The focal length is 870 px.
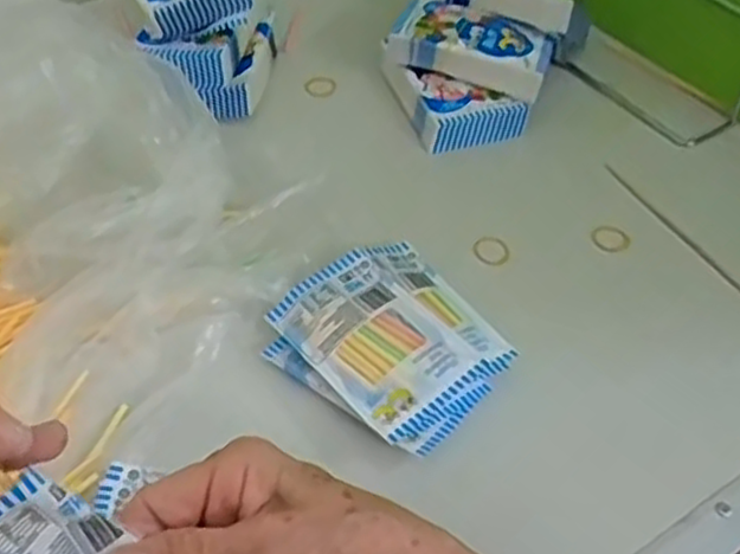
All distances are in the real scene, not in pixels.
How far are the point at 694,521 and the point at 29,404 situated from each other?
313 millimetres

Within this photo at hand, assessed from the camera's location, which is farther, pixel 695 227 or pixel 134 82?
pixel 695 227

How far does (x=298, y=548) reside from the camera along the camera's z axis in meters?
0.300

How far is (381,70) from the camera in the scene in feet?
2.051

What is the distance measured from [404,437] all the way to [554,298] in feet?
0.525

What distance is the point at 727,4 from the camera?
569 millimetres

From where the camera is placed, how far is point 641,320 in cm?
51.1

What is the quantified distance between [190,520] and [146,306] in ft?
0.526

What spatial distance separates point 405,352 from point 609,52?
34.5 centimetres

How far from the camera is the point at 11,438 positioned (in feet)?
0.925

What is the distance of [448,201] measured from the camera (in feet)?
1.849

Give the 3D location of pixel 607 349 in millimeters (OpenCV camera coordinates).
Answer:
(138, 42, 514)

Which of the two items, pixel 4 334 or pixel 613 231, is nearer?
pixel 4 334

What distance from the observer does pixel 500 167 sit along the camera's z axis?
0.561 meters

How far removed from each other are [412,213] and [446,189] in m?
0.028

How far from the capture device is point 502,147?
0.572 m

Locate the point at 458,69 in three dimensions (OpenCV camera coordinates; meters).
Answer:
(0.058, -0.137, 0.581)

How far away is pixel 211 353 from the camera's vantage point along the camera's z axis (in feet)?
1.480

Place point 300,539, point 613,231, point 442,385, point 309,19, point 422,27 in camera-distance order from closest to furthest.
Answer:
point 300,539 → point 442,385 → point 613,231 → point 422,27 → point 309,19

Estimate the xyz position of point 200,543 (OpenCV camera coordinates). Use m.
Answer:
(-0.059, 0.093, 0.300)

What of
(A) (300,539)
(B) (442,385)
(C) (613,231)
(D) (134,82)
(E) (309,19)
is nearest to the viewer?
(A) (300,539)

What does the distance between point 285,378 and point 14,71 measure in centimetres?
20.6

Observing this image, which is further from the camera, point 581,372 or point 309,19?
point 309,19
